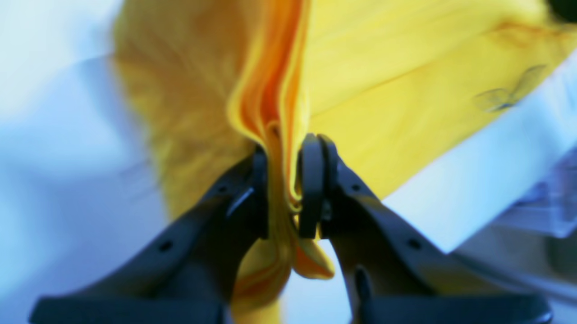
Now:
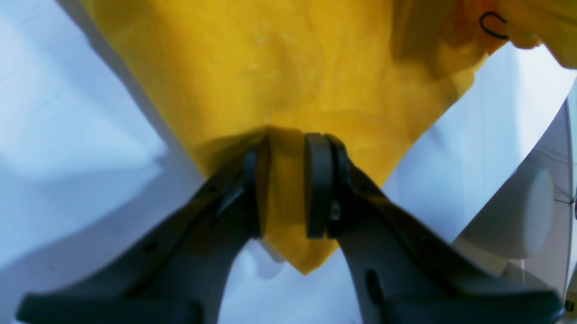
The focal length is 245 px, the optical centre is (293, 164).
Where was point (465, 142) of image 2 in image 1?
[490, 133]
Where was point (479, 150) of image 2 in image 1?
[506, 140]
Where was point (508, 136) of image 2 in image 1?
[538, 129]
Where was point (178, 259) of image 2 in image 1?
on the gripper
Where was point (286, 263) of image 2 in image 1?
hidden
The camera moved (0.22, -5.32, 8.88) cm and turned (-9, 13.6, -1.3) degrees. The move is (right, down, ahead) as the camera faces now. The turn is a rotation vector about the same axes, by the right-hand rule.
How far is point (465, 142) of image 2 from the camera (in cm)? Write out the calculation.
In image 1: (490, 133)
Lens distortion: small
Corrected for the turn = (490, 133) rotated by (9, -13.6, 1.3) degrees = (413, 103)
Disparity in x = 413 - 465 = -52 px
Pixels from centre = 413 - 293 = 120 px
Depth = (focal length * move right - pixels from centre * move ahead) / disparity = (245 * 0.22 - 120 * 8.88) / (-52) = (53.9 - 1065.6) / (-52) = -1011.7 / (-52) = 19.5 cm
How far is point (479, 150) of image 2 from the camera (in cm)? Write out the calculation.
In image 1: (506, 140)
Lens distortion: small
Corrected for the turn = (506, 140) rotated by (9, -13.6, 1.3) degrees = (424, 111)
Disparity in x = 424 - 479 = -55 px
Pixels from centre = 424 - 293 = 131 px
Depth = (focal length * move right - pixels from centre * move ahead) / disparity = (245 * 0.22 - 131 * 8.88) / (-55) = (53.9 - 1163.28) / (-55) = -1109.38 / (-55) = 20.2 cm
